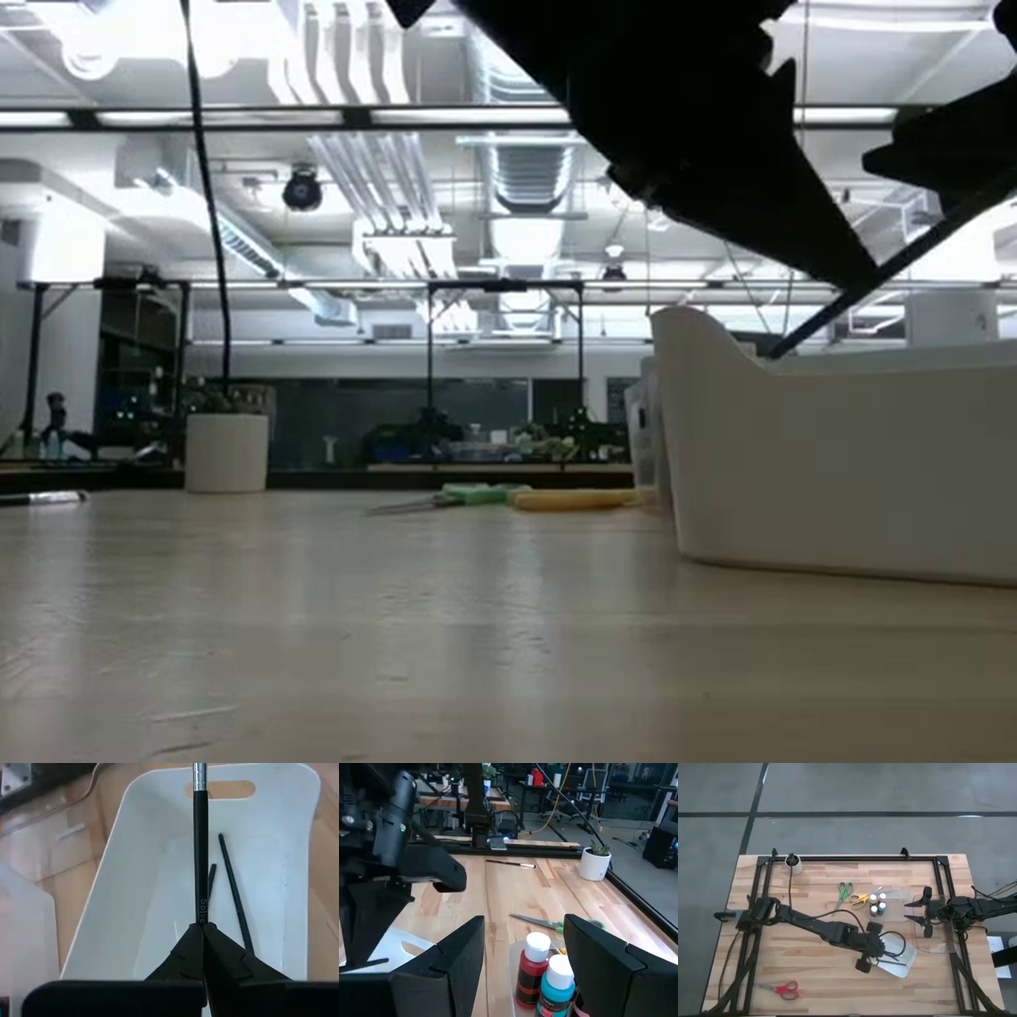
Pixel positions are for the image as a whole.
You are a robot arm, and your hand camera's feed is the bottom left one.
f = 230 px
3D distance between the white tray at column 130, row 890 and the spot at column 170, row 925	5.2 centimeters
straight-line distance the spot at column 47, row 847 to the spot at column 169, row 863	17.9 centimeters
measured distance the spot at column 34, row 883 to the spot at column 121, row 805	17.8 centimeters
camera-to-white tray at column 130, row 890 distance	19.9 centimeters
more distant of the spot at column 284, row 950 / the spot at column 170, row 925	The spot at column 170, row 925
